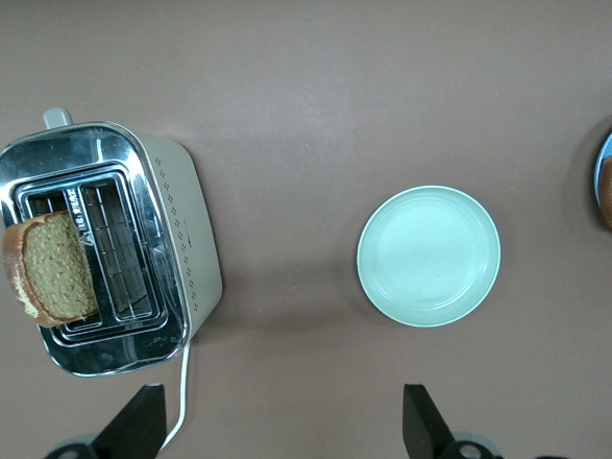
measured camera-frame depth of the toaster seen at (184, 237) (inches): 17.2
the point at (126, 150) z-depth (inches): 15.0
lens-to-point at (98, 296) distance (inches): 15.7
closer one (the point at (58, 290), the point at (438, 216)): point at (58, 290)
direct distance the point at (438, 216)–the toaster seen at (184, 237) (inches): 13.4
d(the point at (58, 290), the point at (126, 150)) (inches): 5.8
